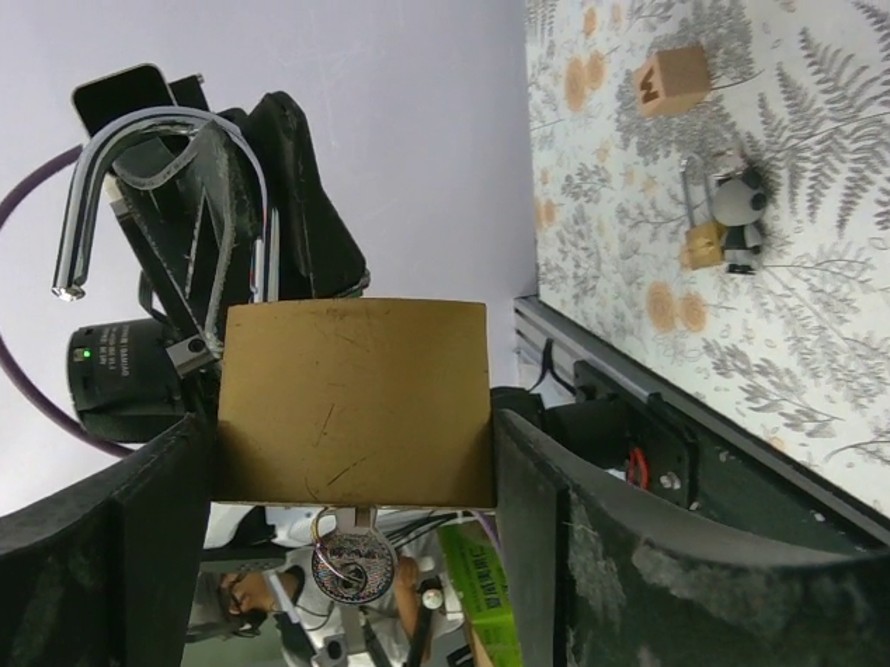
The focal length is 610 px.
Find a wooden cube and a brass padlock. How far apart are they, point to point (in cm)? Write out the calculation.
Wooden cube: pixel (681, 80), depth ≈ 35.8 cm
Brass padlock: pixel (355, 400), depth ≈ 12.9 cm
Gap in the image plane ≈ 25.7 cm
Depth gap = 35.8 - 12.9 = 22.9 cm
Distance = √(gap in the image plane² + depth gap²) = √(25.7² + 22.9²) = 34.4 cm
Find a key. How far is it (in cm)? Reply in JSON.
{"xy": [354, 562], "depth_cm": 12.7}
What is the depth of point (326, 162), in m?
0.747
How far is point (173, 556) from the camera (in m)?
0.105
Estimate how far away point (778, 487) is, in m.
0.355
